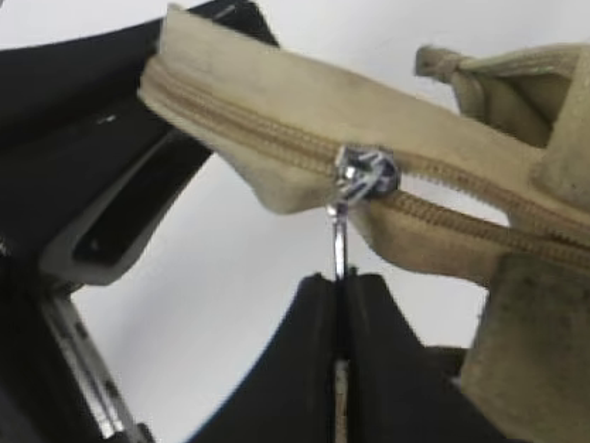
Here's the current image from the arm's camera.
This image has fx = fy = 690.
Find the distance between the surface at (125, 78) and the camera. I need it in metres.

0.168 m

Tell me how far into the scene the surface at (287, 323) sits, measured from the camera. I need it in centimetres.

10.1 cm

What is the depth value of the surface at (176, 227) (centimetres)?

50.0 cm

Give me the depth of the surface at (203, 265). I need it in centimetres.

48.2 cm

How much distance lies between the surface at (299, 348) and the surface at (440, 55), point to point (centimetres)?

11.2 cm

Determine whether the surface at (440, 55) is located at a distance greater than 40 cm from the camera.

no

